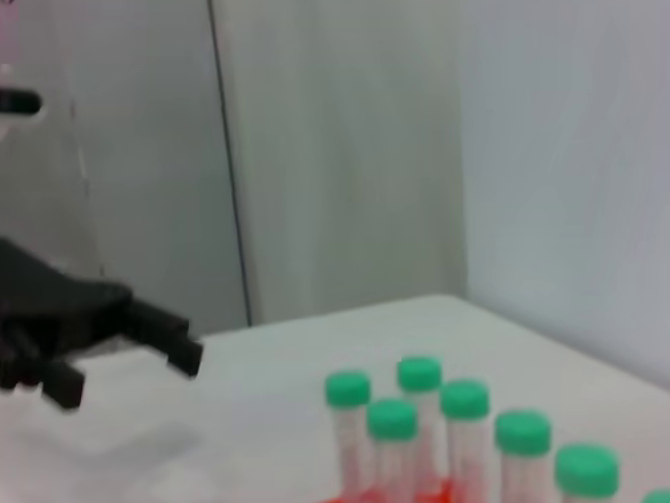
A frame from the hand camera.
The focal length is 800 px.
Camera-to-spot at pixel column 384, row 228 range?

46.1 inches

Which is further off, the spot at pixel column 190, row 274 or the tubes at column 464, row 449?

The spot at pixel column 190, row 274

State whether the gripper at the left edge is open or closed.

It looks open

Could you estimate how far the spot at pixel column 350, row 71 is from the camera?

45.7 inches

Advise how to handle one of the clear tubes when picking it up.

Grip gently and keep it upright

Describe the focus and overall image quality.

The image is soft and slightly blurry, with little fine detail.

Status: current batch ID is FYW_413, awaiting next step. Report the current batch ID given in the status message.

The current batch ID is FYW_413.

